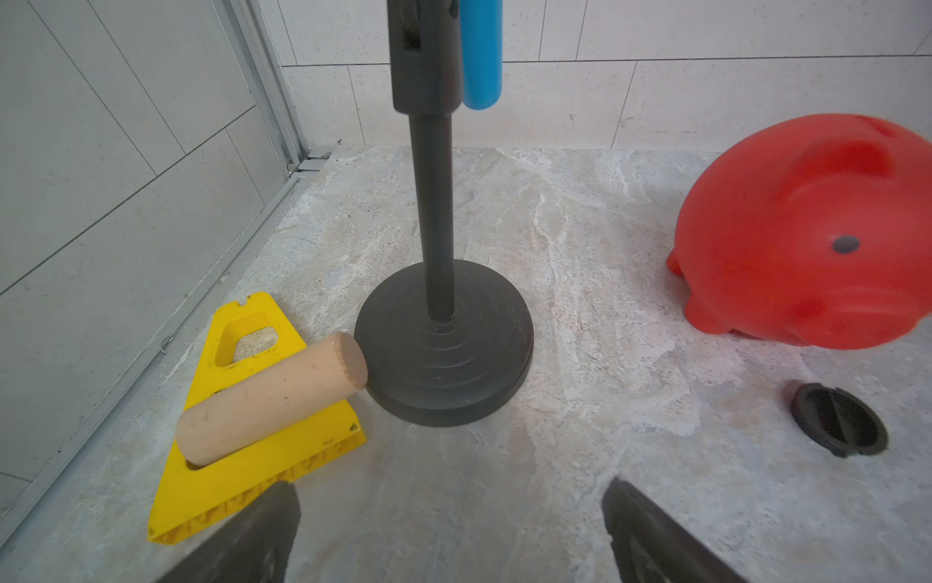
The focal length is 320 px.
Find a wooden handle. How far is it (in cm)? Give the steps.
Position in the image: (272, 399)
Edge pixels: (257, 373), (285, 428)
Size in the image = sqrt((285 - 257)^2 + (428 - 373)^2) = 62 px
Real size: about 2.9 cm
Depth = focal length * real size / size in the image = 320 * 2.9 / 62 = 15.0 cm
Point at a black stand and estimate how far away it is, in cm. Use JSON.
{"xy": [454, 373], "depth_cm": 17.4}
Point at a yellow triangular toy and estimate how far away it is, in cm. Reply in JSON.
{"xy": [252, 465], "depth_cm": 15.1}
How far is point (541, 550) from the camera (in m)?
0.137
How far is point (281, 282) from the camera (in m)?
0.246
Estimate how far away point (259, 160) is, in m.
0.359
